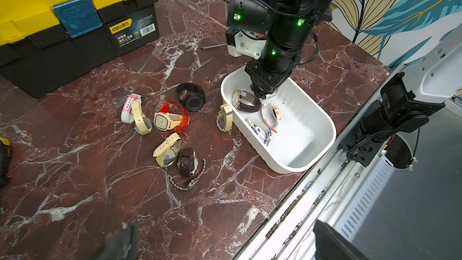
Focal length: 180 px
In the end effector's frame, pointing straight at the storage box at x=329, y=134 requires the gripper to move down.
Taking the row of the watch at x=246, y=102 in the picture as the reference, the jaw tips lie below it.
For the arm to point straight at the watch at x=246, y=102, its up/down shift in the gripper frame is 2.7 inches down.
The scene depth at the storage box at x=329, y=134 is 15.1 inches.
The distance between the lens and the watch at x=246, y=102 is 18.1 inches.
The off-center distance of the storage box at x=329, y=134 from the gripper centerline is 8.7 inches right.
